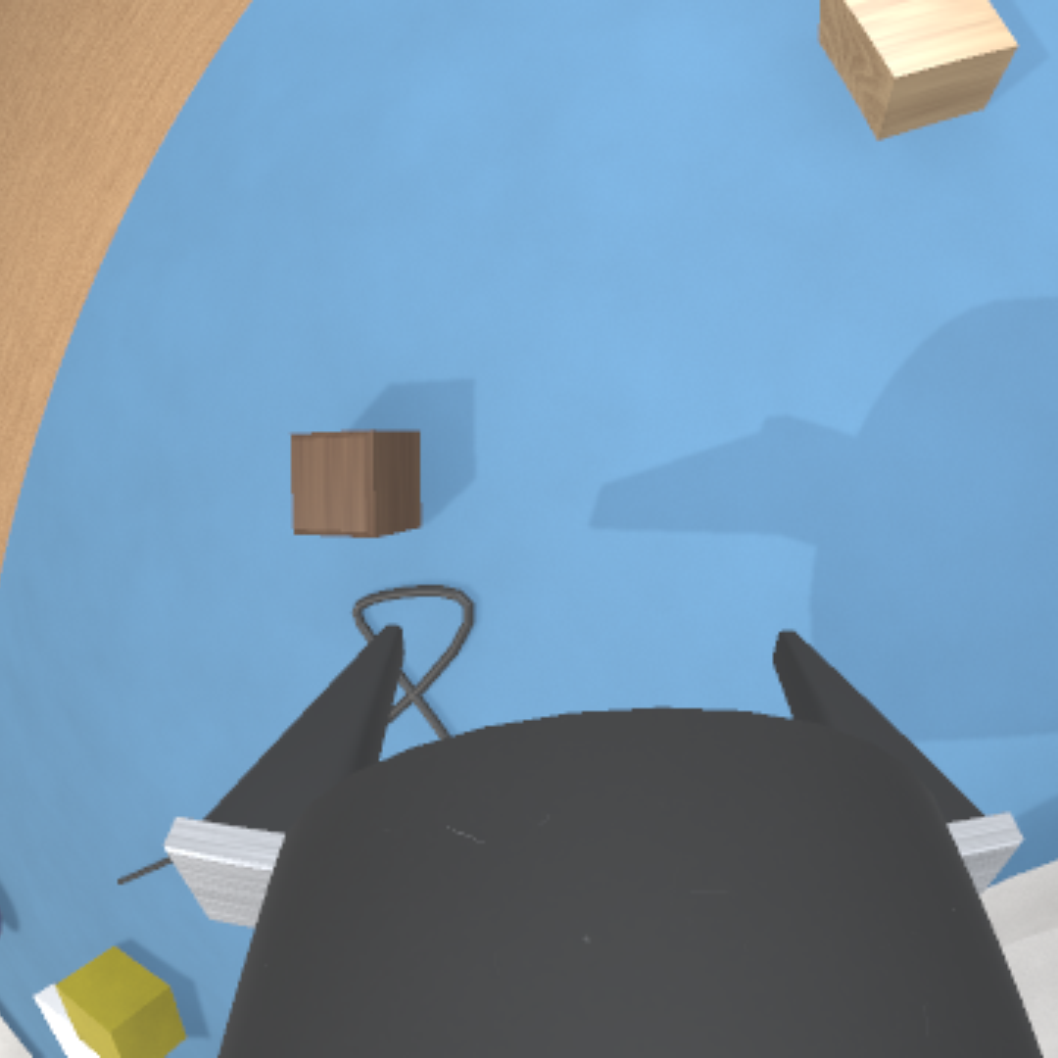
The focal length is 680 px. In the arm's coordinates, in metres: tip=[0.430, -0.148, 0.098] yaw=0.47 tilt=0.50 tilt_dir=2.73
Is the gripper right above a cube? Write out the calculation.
Cube: pixel (915, 57)
Going straight down, the gripper lands at: (627, 609)
Gap right in the image ≈ 0.062 m
Gap up in the image ≈ 0.115 m
Image right, in the arm's axes = (cos(yaw), sin(yaw)) = (cos(0.47), sin(0.47)) = (0.892, 0.453)
Image up, in the arm's axes = (-sin(yaw), cos(yaw)) = (-0.453, 0.892)
Move = gap right × image right + gap up × image up = 0.062 × (0.892, 0.453) + 0.115 × (-0.453, 0.892) = (0.003, 0.131) m
Target = tip + move = (0.430, -0.148) + (0.003, 0.131) = (0.433, -0.017) m
Distance to move = √(0.003² + 0.131²) = 0.131 m
Lined up (within 0.02 m)? 0.131 ≥ 0.02, so no
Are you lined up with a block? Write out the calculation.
Block: pixel (357, 483)
Going straight down, the gripper lands at: (627, 609)
Gap right in the image ≈ -0.057 m
Gap up in the image ≈ 0.028 m
Image right, in the arm's axes = (cos(yaw), sin(yaw)) = (cos(0.47), sin(0.47)) = (0.892, 0.453)
Image up, in the arm's axes = (-sin(yaw), cos(yaw)) = (-0.453, 0.892)
Move = gap right × image right + gap up × image up = -0.057 × (0.892, 0.453) + 0.028 × (-0.453, 0.892) = (-0.064, -0.001) m
Target = tip + move = (0.430, -0.148) + (-0.064, -0.001) = (0.366, -0.149) m
Distance to move = √((-0.064)² + (-0.001)²) = 0.064 m
Lined up (within 0.02 m)? 0.064 ≥ 0.02, so no
